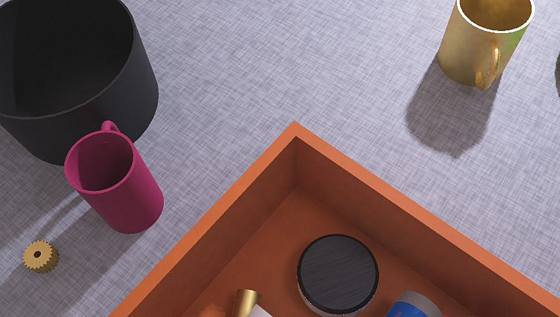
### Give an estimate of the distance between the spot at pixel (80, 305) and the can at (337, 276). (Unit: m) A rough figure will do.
0.28 meters

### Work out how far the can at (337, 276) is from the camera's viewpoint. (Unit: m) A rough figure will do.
0.52 meters

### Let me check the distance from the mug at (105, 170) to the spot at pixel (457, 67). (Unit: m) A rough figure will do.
0.45 meters

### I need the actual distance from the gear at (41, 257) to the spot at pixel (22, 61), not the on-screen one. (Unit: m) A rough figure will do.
0.28 meters

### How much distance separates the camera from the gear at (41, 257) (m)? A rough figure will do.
0.57 meters

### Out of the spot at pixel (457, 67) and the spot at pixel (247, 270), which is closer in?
The spot at pixel (247, 270)

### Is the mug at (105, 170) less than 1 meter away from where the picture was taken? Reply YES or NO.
YES

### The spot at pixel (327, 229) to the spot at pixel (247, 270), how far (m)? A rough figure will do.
0.10 meters

